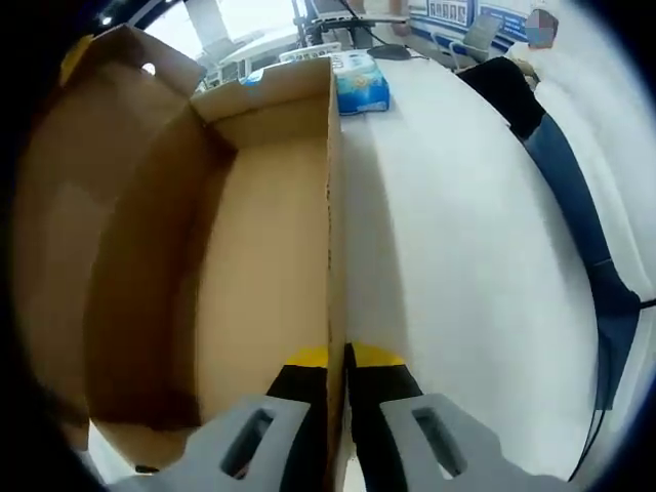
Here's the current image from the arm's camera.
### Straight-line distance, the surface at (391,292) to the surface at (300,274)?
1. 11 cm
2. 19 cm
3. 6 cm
3.

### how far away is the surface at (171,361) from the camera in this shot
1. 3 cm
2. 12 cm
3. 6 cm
2.

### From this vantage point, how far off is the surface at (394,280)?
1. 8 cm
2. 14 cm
2.

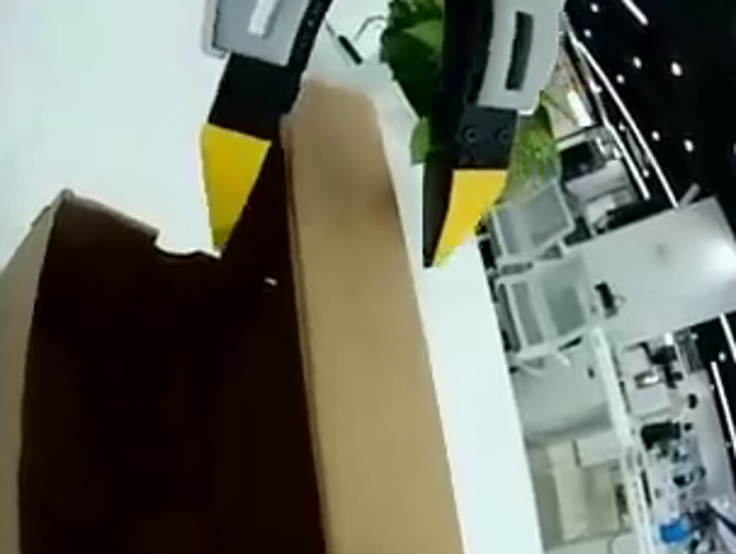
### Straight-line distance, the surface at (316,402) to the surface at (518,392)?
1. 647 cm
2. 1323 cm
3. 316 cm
3.

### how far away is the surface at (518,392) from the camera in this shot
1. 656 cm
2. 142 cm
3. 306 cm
3.

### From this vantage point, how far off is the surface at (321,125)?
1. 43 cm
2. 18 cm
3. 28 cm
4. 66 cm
2.

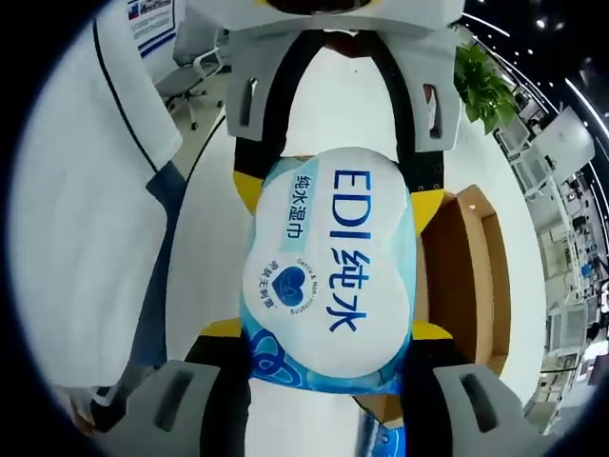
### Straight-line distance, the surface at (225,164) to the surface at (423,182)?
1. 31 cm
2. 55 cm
1.

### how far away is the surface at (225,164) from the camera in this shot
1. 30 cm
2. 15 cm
1.

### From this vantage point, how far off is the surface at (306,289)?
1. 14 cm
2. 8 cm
2.

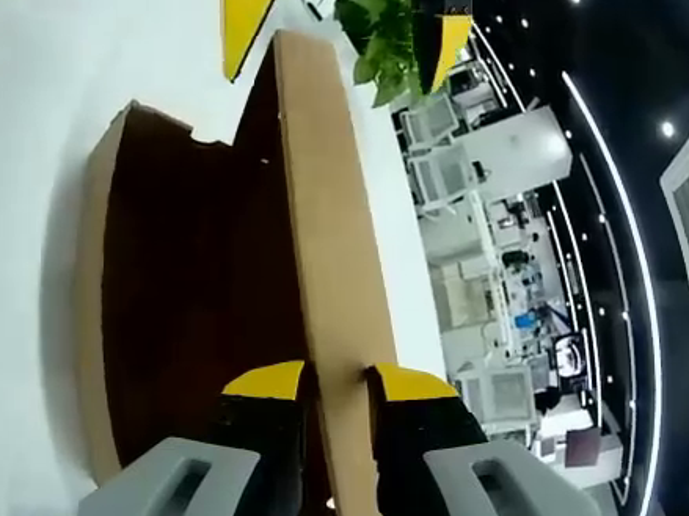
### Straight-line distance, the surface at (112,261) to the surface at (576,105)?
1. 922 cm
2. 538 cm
2.

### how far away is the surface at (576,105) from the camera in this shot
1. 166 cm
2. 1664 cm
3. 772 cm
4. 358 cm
4.

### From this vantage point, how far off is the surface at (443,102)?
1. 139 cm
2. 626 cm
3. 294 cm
3.

